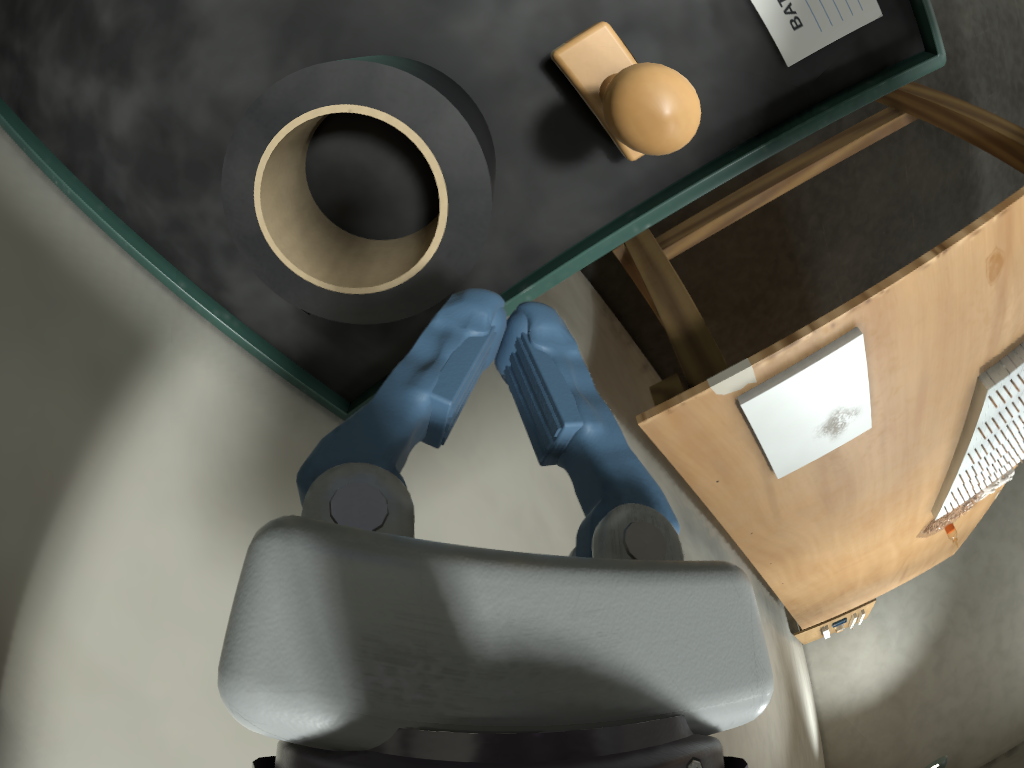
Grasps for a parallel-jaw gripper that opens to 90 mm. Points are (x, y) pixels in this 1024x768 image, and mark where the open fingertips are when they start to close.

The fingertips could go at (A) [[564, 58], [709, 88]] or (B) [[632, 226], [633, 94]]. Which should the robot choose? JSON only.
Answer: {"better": "A", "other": "finger_hits_object"}

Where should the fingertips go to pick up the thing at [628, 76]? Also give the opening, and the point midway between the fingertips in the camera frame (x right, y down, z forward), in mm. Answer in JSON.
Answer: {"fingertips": [[604, 162], [667, 40]], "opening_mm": 53, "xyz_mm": [43, -98, 125]}

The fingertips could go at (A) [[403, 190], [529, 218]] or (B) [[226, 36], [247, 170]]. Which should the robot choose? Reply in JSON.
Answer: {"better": "A", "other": "finger_hits_object"}

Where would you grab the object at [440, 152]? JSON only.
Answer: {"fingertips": [[258, 91], [326, 148]]}

